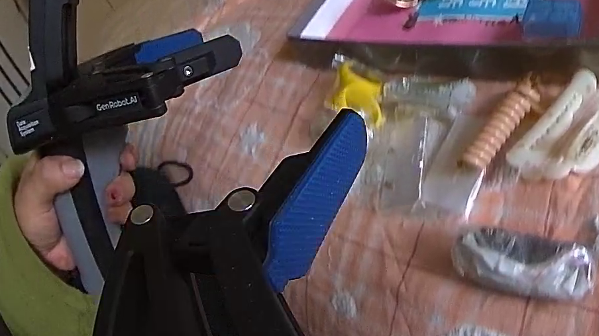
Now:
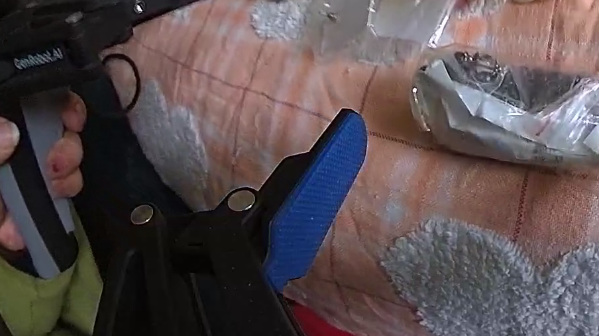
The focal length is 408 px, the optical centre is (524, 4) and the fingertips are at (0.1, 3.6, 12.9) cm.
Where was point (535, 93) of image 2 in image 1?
[533, 256]
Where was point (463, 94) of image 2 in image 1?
[486, 255]
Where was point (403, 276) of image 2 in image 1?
out of view
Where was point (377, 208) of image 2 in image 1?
[425, 317]
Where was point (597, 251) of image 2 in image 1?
out of view
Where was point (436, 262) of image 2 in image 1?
out of view
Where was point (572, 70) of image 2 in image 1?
[560, 237]
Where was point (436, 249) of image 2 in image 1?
out of view
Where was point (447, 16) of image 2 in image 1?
[475, 192]
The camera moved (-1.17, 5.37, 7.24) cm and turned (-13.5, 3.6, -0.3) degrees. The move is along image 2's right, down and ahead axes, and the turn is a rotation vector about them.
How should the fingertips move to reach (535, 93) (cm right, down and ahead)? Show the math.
Match in image 1: (533, 256)
Lens distortion: too large to triangulate
Estimated depth ≈ 12.9 cm
Right of the camera = (x − centre x) × depth ÷ focal length = (535 − 524) × 12.9 ÷ 408 = 0.3 cm
Down from the camera = (y − centre y) × depth ÷ focal length = (93 − 4) × 12.9 ÷ 408 = 2.8 cm
From the fingertips = (right, down, depth) − fingertips = (0.3, 2.8, 12.9) − (0.1, 3.6, 12.9) = (0.2, -0.8, 0.0) cm
Between the fingers? yes
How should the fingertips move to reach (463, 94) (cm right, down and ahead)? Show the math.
Match in image 1: (486, 255)
Lens distortion: too large to triangulate
Estimated depth ≈ 12.6 cm
Right of the camera = (x − centre x) × depth ÷ focal length = (463 − 524) × 12.6 ÷ 408 = -1.9 cm
Down from the camera = (y − centre y) × depth ÷ focal length = (94 − 4) × 12.6 ÷ 408 = 2.8 cm
From the fingertips = (right, down, depth) − fingertips = (-1.9, 2.8, 12.6) − (0.1, 3.6, 12.9) = (-2.0, -0.8, -0.3) cm
Between the fingers? maybe
